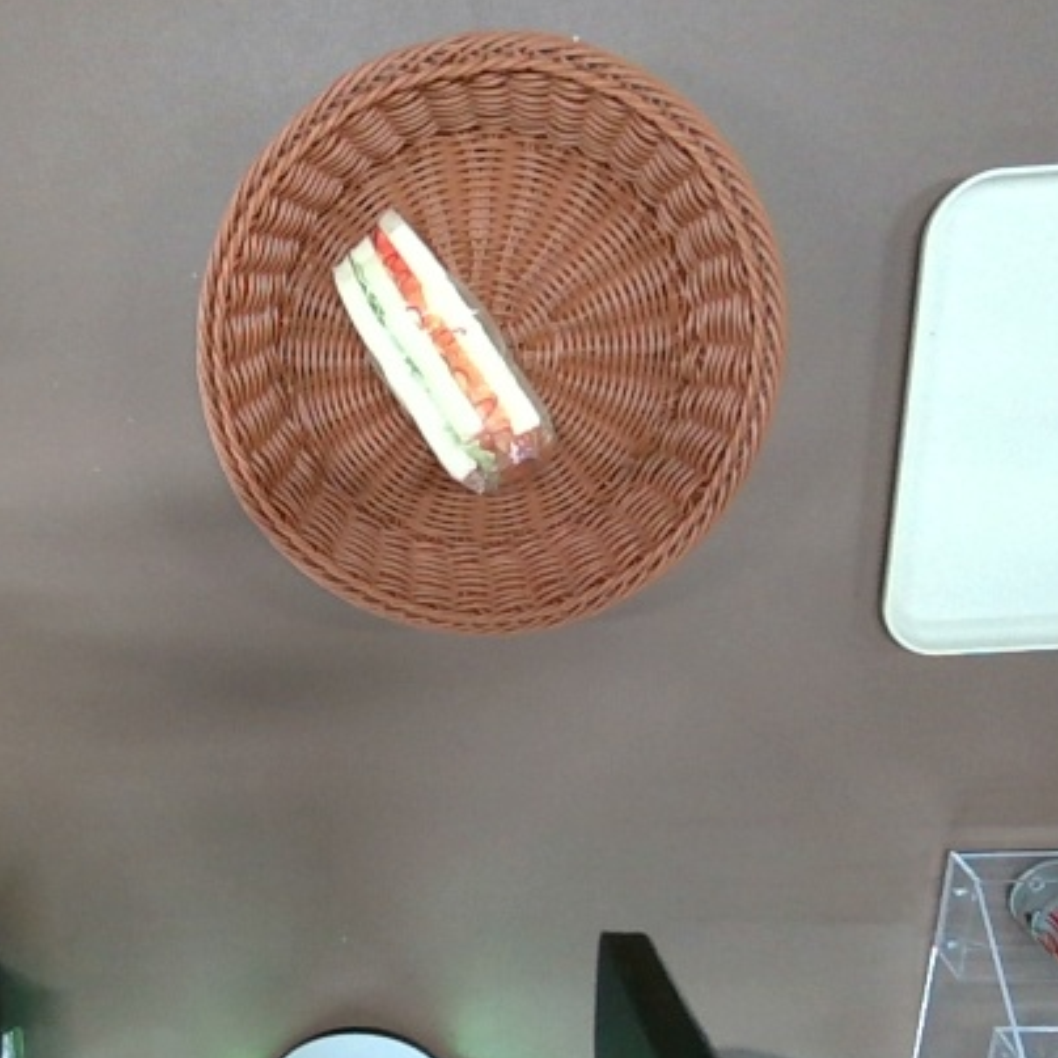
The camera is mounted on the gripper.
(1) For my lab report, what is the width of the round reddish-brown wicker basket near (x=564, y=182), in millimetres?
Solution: Around 288 millimetres
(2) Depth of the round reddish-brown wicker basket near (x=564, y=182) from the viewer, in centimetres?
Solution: Around 51.6 centimetres
